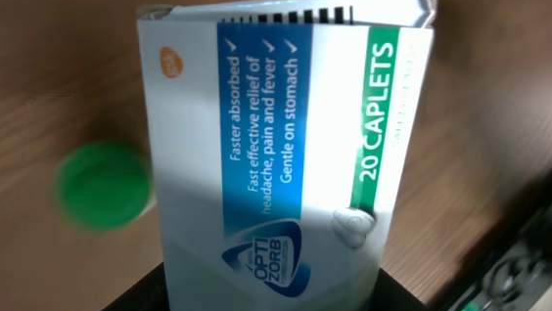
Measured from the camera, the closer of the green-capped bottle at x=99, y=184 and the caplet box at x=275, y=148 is the caplet box.
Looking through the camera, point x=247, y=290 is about 3 inches away.
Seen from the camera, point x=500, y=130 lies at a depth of 16 inches.
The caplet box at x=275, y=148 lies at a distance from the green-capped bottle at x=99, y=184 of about 9 inches.
